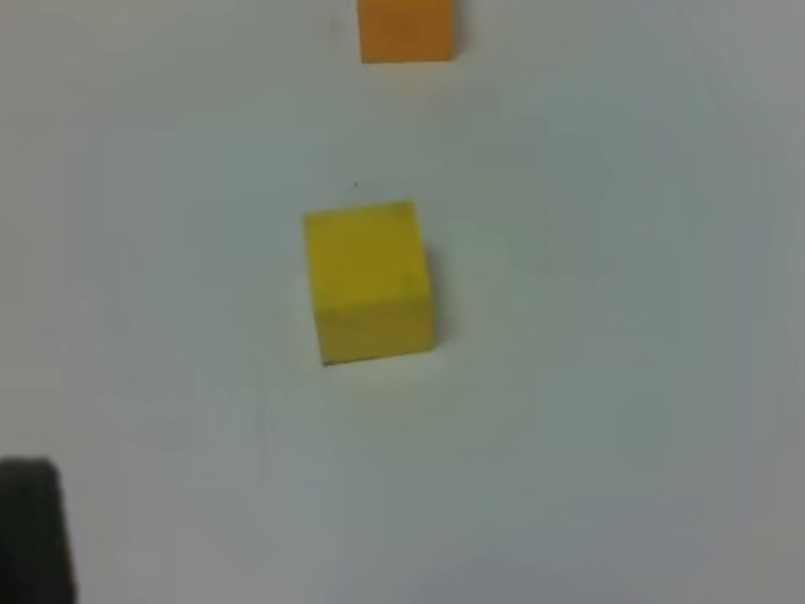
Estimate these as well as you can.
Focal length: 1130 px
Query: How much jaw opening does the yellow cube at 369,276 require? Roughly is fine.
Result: 4 cm
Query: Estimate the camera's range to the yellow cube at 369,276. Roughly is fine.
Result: 38 cm
